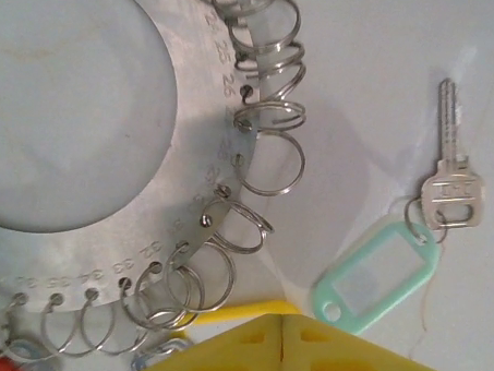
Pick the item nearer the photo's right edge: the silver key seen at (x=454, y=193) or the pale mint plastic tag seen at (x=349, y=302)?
the silver key
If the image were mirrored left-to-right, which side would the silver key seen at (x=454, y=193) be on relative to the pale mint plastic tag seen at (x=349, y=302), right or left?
left
